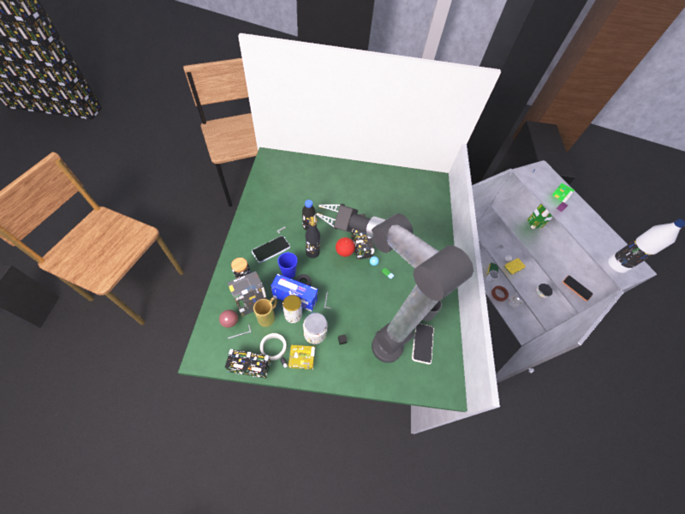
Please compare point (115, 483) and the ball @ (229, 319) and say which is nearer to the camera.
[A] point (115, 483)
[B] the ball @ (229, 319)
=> [B]
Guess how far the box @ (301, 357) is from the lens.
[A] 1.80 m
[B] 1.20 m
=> [B]
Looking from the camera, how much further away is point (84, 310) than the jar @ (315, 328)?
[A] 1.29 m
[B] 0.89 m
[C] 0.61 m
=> [B]
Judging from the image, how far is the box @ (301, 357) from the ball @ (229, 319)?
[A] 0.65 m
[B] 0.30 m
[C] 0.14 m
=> [B]
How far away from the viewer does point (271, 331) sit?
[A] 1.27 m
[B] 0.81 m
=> [A]
